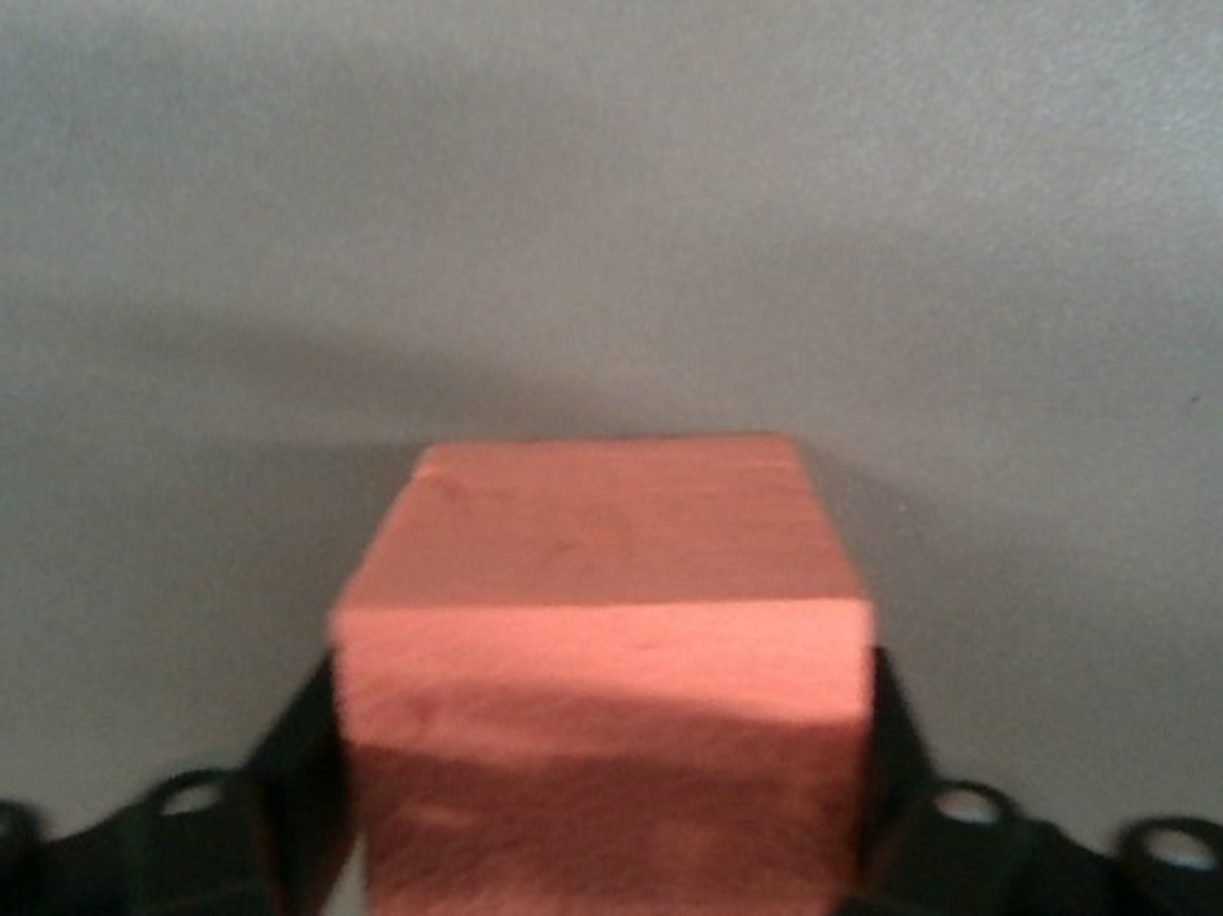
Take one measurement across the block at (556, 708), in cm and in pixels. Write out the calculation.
True size ≈ 5.9 cm
Edge pixels: (339, 708), (869, 708)
Size in the image = 869 − 339 = 530 px
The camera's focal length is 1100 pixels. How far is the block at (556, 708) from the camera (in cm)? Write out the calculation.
Depth = focal length × true size / size in the image = 1100 × 5.9 / 530 = 12.2 cm
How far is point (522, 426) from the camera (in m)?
0.174
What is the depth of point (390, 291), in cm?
17.0
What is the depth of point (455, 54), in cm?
16.4
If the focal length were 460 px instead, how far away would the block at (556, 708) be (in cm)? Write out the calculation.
Depth = focal length × true size / size in the image = 460 × 5.9 / 530 = 5.1 cm
